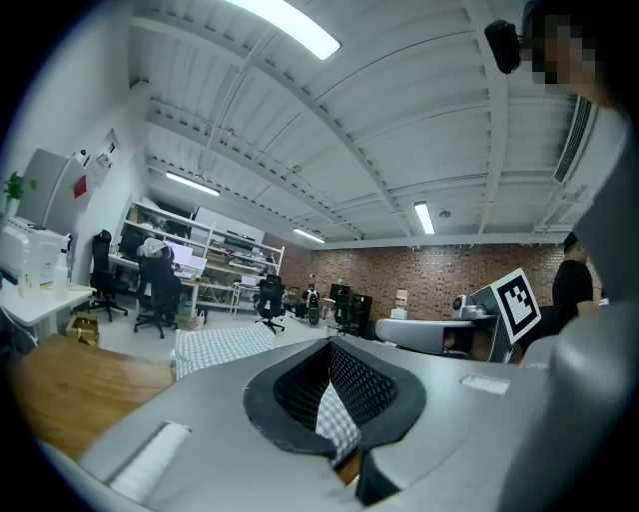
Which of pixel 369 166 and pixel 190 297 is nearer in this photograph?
pixel 369 166

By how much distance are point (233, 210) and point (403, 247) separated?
4672 mm

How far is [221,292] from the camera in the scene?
10.759 ft

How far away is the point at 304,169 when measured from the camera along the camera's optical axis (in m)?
2.232

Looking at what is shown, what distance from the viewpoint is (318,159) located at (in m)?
1.969

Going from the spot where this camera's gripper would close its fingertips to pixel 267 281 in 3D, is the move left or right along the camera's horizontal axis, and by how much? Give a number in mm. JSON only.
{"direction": "left", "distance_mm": 1057}

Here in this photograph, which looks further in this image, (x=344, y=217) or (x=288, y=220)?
(x=288, y=220)

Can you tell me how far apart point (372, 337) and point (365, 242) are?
2605 mm

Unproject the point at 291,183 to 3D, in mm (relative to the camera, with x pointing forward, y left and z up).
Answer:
(2651, 614, 1456)

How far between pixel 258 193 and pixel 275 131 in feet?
6.134

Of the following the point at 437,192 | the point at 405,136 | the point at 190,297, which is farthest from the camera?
the point at 190,297

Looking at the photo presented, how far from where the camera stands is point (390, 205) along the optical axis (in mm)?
2449

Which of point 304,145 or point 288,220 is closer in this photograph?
point 304,145

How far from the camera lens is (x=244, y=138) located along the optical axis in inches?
65.05

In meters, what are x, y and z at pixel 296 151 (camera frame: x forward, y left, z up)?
(1.869, 0.391, 1.558)

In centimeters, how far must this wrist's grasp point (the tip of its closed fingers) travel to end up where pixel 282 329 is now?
325.3

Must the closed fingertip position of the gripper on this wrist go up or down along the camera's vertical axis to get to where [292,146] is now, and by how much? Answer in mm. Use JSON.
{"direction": "up", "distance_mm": 1631}

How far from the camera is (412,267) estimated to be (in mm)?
3332

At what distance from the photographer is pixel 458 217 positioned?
2.414 metres

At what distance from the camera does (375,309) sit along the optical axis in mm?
3715

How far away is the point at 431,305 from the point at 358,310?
1.682m

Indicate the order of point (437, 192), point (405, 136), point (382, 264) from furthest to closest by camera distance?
1. point (382, 264)
2. point (437, 192)
3. point (405, 136)

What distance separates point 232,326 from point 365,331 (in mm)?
2946

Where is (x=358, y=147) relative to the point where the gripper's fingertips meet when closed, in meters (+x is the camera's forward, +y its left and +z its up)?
(1.527, -0.449, 1.494)

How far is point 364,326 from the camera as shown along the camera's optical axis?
3.562 m

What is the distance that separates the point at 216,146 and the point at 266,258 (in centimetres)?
298.7

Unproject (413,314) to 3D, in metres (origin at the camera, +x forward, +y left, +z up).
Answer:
(3.063, -2.097, -1.269)
